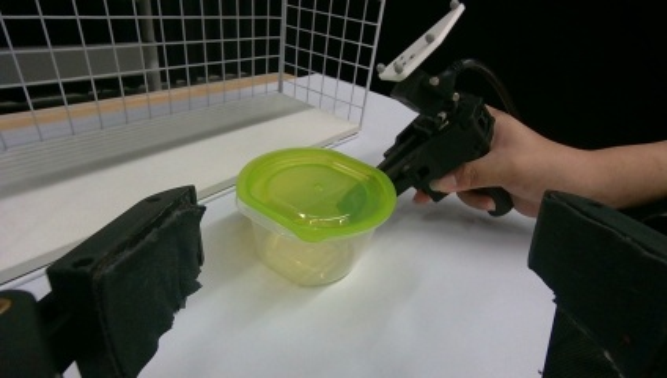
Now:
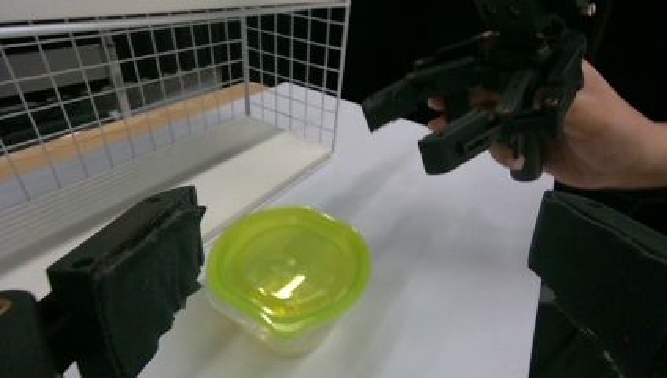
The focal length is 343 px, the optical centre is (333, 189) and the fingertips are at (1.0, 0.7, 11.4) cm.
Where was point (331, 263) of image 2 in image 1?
[357, 196]
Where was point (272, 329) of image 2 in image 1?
[298, 236]
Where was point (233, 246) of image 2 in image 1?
[264, 172]
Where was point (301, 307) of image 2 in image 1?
[327, 223]
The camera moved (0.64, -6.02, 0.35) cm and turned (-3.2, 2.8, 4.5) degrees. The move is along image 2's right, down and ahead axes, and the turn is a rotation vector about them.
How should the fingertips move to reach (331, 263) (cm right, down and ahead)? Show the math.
Match in image 1: (357, 196)
Lens distortion: small
Corrected for the turn = (357, 196) rotated by (3.2, -2.8, -4.5) degrees = (340, 176)
Disparity in y = 176 - 263 = -87 px
Pixels from centre = 176 - 189 = -13 px
Depth = (focal length * move down - pixels from centre * move ahead) / disparity = (343 * (-6.02) - (-13) * 0.35) / (-87) = (-2064.86 - (-4.55)) / (-87) = -2060.31 / (-87) = 23.7 cm
Right of the camera = (x - centre x) * depth / focal length = (331 - 333) * 23.7 / 343 = -0.1 cm
Down from the camera = (y - centre y) * depth / focal length = (263 - 189) * 23.7 / 343 = 5.1 cm
Offset = (right, down, depth) - fingertips = (-0.1, 5.1, 23.7) - (1.0, 0.7, 11.4) = (-1.1, 4.4, 12.3) cm
Between the fingers? no
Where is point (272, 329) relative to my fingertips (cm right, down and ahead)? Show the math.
Match in image 1: (298, 236)
Lens distortion: small
Corrected for the turn = (298, 236) rotated by (3.2, -2.8, -4.5) degrees = (284, 220)
Disparity in y = 220 - 329 = -109 px
Pixels from centre = 220 - 189 = 31 px
Depth = (focal length * move down - pixels from centre * move ahead) / disparity = (343 * (-6.02) - 31 * 0.35) / (-109) = (-2064.86 - 10.85) / (-109) = -2075.71 / (-109) = 19.0 cm
Right of the camera = (x - centre x) * depth / focal length = (272 - 333) * 19.0 / 343 = -3.4 cm
Down from the camera = (y - centre y) * depth / focal length = (329 - 189) * 19.0 / 343 = 7.8 cm
Offset = (right, down, depth) - fingertips = (-3.4, 7.8, 19.0) - (1.0, 0.7, 11.4) = (-4.4, 7.1, 7.6) cm
Between the fingers? no
